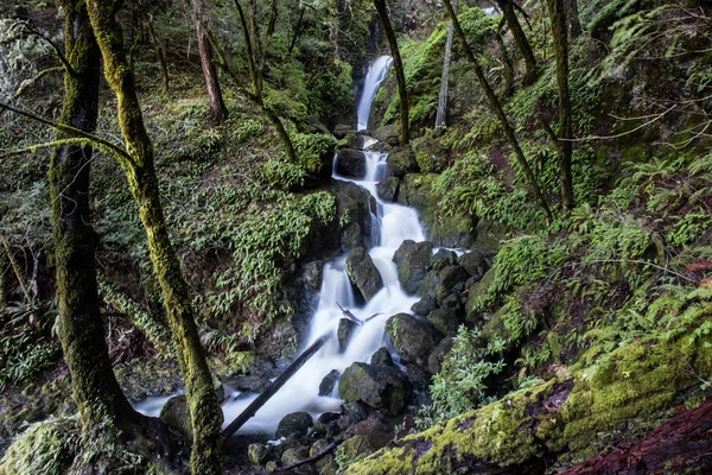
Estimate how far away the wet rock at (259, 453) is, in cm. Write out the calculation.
Endpoints: (258, 442), (258, 465)
Actual size ~ 31.0 cm
Size in the image = 465 - 442 = 23 px
Focal length ~ 390 px
Depth = focal length * actual size / size in the image = 390 * 31.0 / 23 = 525.7 cm
